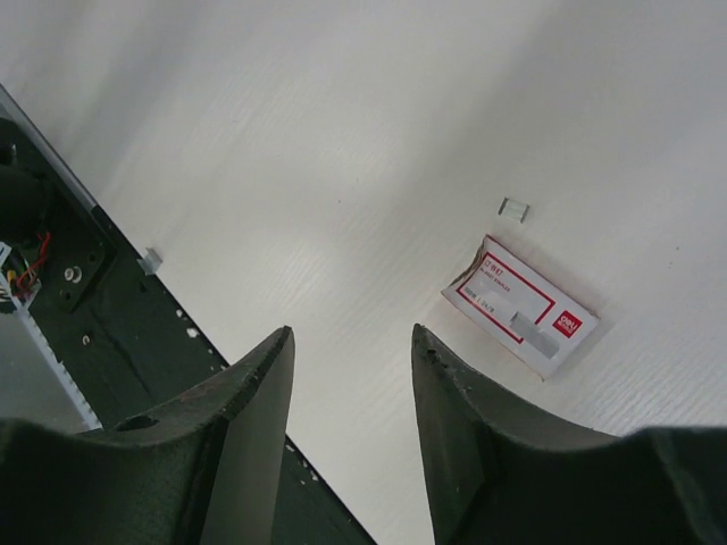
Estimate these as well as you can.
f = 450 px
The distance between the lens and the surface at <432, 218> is 251 millimetres.
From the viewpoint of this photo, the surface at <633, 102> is 214 millimetres away.
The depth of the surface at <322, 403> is 273 millimetres.
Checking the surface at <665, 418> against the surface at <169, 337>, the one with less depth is the surface at <665, 418>.
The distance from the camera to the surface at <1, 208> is 333 millimetres.
